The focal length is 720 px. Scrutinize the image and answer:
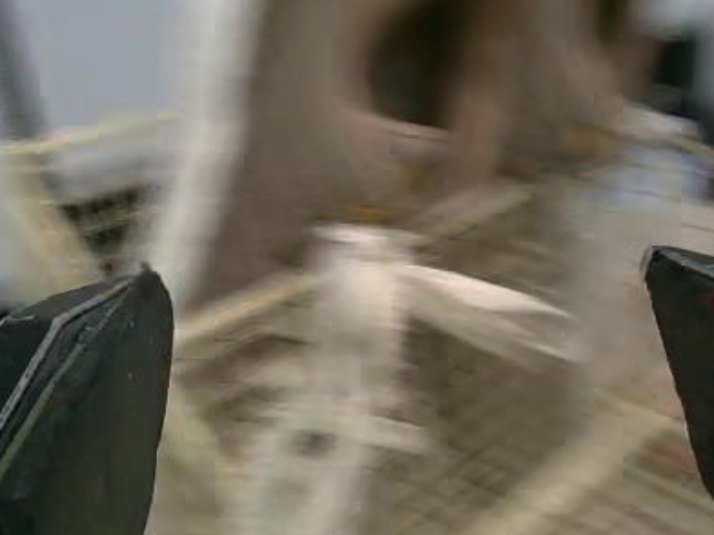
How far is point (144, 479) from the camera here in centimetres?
8.6

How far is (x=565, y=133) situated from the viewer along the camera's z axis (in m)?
0.238

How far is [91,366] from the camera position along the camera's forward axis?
0.069 meters

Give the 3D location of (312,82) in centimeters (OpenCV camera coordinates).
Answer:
(-1.2, -4.9, 18.7)

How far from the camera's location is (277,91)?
191 millimetres

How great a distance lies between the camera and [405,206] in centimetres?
19.8

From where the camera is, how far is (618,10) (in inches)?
10.95

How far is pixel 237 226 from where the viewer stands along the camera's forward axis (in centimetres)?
20.4

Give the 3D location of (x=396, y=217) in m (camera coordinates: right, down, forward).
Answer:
(0.011, -0.014, 0.198)

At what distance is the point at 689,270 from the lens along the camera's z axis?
0.297 feet

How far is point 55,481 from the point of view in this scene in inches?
2.41

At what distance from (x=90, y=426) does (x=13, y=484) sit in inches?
0.45

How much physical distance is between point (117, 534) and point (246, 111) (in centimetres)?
13.9

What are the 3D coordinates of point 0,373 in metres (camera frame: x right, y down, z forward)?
(-0.033, 0.010, 0.065)
